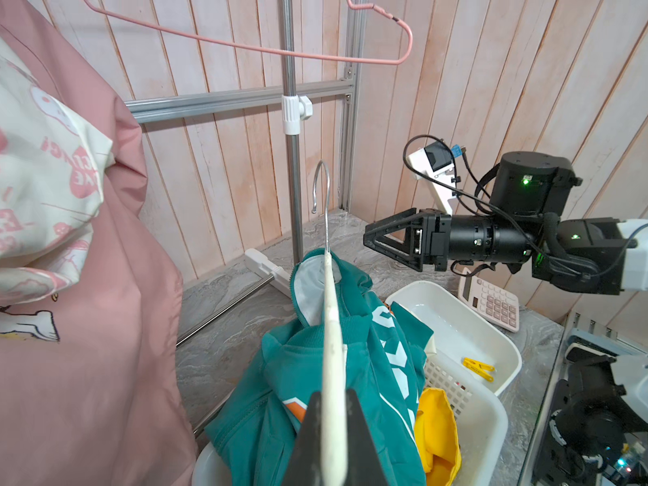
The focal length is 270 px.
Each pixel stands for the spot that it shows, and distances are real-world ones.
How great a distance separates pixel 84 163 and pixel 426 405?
456 mm

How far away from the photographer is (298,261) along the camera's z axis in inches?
22.40

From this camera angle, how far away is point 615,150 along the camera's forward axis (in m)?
0.49

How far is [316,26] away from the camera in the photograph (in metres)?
0.70

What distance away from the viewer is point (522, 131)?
586 mm

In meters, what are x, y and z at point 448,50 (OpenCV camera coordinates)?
(0.293, -0.422, 0.632)

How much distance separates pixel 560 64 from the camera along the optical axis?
19.95 inches

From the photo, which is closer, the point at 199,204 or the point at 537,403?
the point at 537,403

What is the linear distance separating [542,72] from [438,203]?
17.39 inches

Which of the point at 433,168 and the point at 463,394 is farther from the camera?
the point at 463,394

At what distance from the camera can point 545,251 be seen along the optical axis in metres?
0.29

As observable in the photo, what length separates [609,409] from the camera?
13.72 inches

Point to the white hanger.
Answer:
[332, 336]

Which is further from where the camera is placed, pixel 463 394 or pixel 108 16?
pixel 108 16

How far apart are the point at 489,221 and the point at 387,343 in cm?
19.1

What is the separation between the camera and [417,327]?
0.40 meters

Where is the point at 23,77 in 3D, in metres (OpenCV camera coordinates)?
(-0.162, -0.084, 0.157)

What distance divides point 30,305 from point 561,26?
84.5 centimetres
